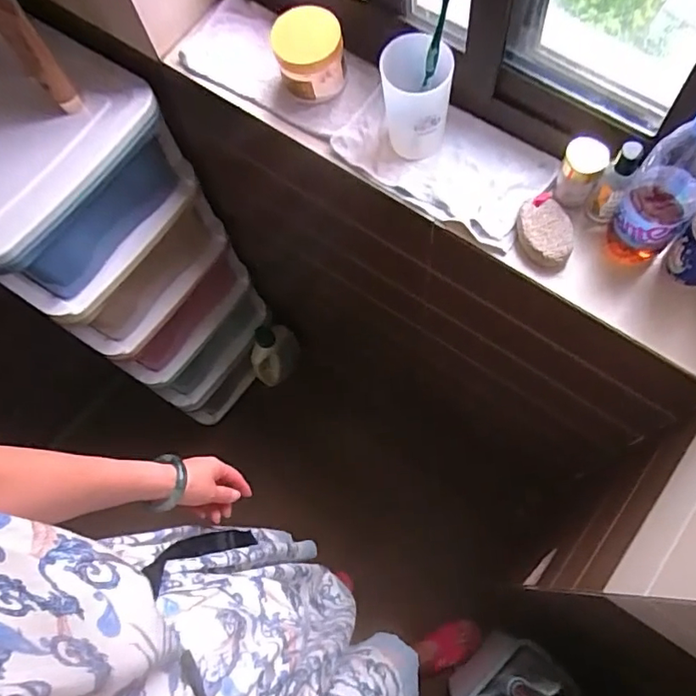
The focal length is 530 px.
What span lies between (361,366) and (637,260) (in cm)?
95.4

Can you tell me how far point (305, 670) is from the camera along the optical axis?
494 mm

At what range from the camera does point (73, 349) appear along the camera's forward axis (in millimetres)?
1368

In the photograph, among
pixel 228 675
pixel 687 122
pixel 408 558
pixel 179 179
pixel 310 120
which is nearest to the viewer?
pixel 228 675

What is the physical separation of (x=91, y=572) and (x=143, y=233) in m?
0.739

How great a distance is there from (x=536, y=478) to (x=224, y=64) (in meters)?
1.113

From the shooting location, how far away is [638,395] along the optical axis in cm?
69.3

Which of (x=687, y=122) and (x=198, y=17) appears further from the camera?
(x=198, y=17)

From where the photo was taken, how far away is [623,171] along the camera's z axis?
22.84 inches

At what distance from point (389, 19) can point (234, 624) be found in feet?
2.254

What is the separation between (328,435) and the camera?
154.3 cm

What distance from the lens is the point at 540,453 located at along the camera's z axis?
132.9 centimetres

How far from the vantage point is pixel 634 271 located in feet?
2.060

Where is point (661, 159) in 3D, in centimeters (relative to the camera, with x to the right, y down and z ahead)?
(31.0, -17.9, 52.4)

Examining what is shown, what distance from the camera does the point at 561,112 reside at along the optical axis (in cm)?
65.2

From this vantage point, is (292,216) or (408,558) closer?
(292,216)

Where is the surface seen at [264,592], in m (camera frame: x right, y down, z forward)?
(-0.084, 0.258, 0.531)

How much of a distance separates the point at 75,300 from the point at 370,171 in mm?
538

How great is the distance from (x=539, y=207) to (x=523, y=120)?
0.130m

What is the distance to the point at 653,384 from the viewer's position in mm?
671

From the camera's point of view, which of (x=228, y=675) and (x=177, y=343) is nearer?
(x=228, y=675)

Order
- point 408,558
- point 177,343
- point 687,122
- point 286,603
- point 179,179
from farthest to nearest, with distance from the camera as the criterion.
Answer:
point 408,558
point 177,343
point 179,179
point 286,603
point 687,122

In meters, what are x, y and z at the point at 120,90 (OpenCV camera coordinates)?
(-0.319, -0.358, 0.876)
